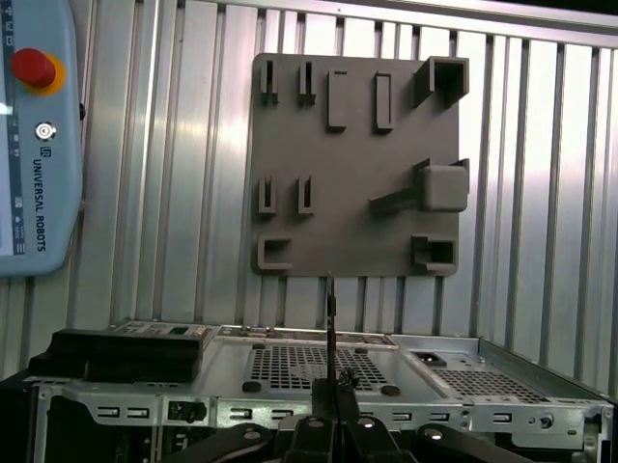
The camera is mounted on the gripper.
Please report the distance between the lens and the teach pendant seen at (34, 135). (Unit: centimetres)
Looks like 32.2 centimetres.

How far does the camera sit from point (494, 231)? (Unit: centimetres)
Depth: 39.1 centimetres.

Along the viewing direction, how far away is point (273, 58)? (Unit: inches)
It's roughly 14.0 inches from the lens.

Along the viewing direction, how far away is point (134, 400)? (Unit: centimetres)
Roughly 19.8 centimetres from the viewpoint.

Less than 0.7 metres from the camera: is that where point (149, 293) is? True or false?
true

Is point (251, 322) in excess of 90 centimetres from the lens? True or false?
false

